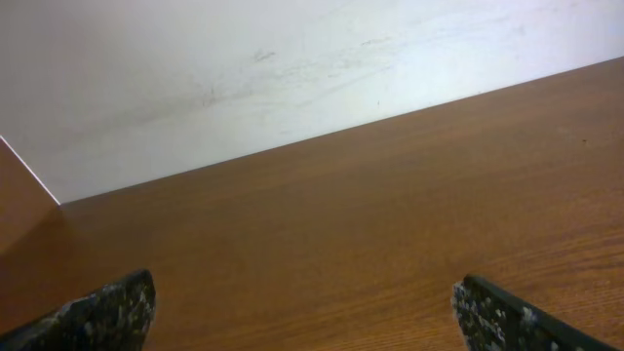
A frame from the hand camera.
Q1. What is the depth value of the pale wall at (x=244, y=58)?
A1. Roughly 55.3 centimeters from the viewpoint.

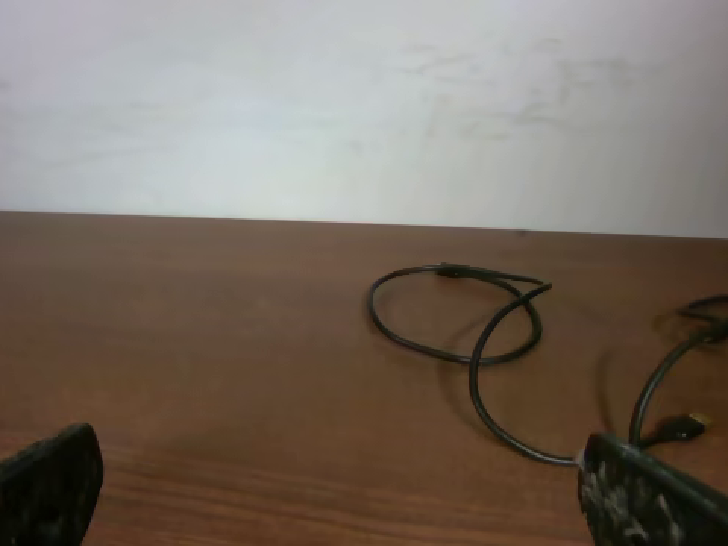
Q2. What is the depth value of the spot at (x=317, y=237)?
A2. Roughly 59.9 centimeters from the viewpoint.

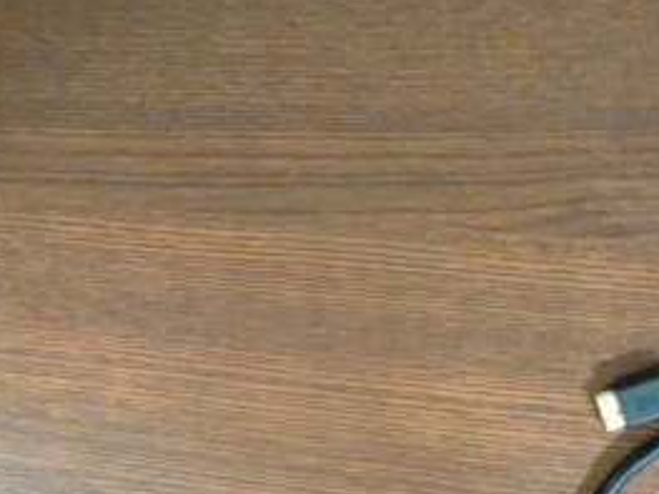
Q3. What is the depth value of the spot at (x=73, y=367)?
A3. Roughly 30.2 centimeters from the viewpoint.

